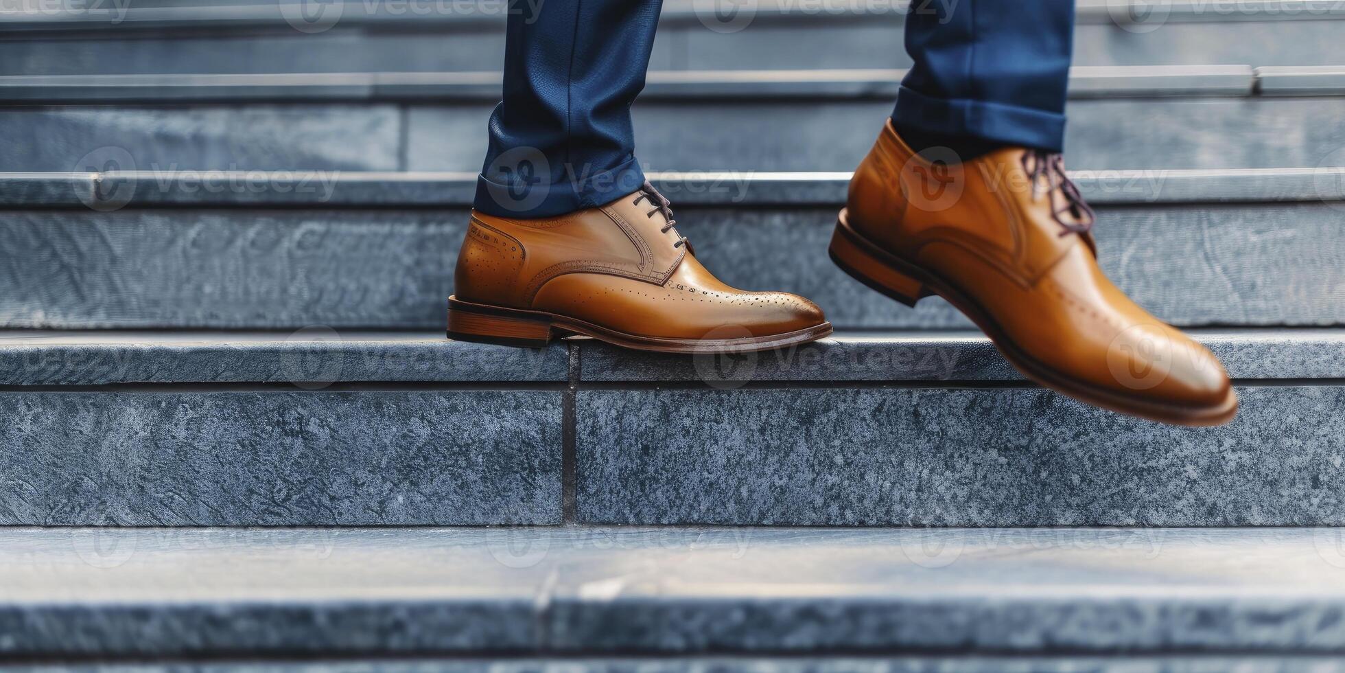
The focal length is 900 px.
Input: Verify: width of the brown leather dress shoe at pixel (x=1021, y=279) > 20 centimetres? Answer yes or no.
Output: No.
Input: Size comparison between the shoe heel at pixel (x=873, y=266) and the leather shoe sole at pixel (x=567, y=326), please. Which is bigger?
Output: The leather shoe sole.
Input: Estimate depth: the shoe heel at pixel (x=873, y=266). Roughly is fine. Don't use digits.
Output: Sixty-five centimetres.
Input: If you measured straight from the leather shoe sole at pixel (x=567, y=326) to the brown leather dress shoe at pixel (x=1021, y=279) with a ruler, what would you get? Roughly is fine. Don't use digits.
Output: Thirty-one centimetres.
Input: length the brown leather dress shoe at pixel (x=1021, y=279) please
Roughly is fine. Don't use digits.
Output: Twenty-nine centimetres.
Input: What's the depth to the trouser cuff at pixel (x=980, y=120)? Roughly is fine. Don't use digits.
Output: Fifty-nine centimetres.
